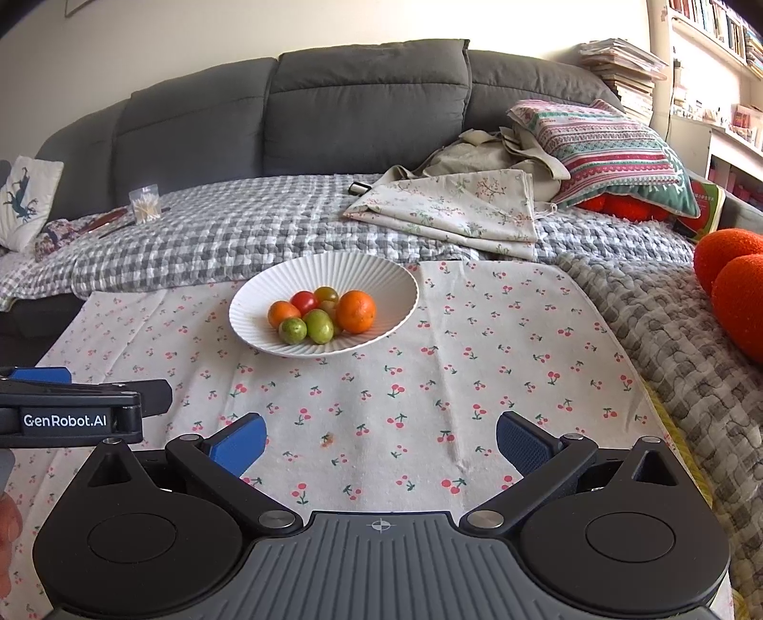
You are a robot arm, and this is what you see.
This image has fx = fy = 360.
1. Give me the direct distance from the red tomato near (303, 300) to the mandarin near (356, 308). A rough figure will do.
3 inches
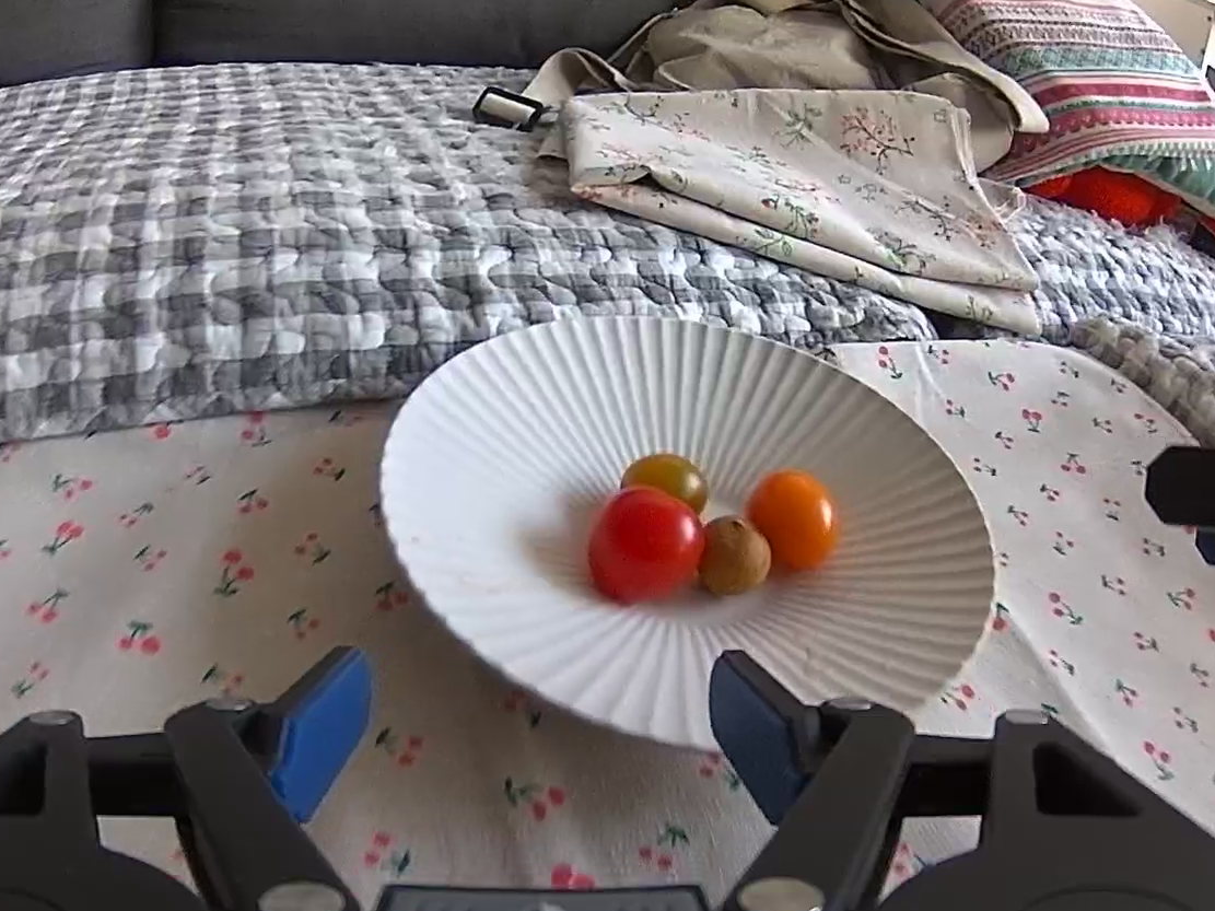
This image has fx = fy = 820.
2. Give me the direct distance from the white ribbed bowl near (511, 445) to the red tomato near (645, 545). A rough figure will do.
3 inches
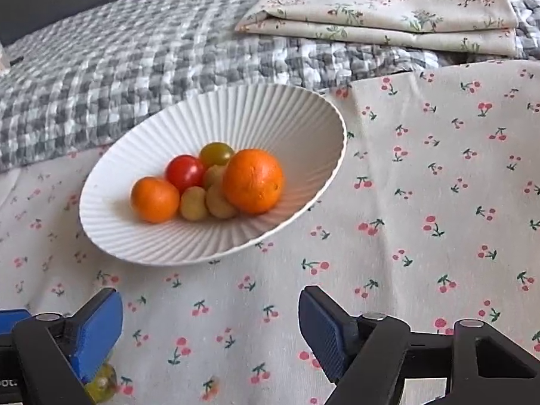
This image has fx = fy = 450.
3. Give me the direct distance from the red tomato near (185, 171) to the cherry-print cloth near (487, 192). A rough figure will do.
9 inches
